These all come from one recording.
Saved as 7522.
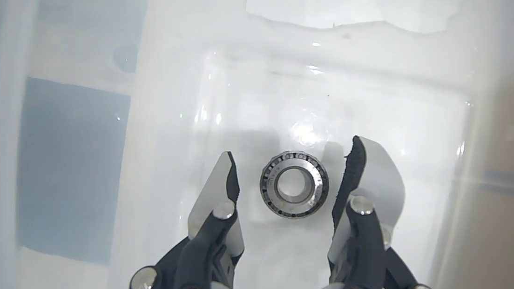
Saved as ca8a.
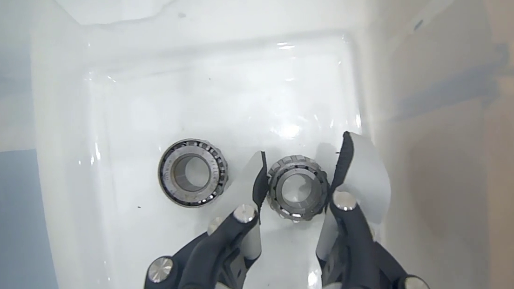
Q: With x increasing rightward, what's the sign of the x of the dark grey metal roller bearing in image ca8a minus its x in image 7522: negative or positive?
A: Negative.
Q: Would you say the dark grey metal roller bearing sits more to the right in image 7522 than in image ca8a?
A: Yes.
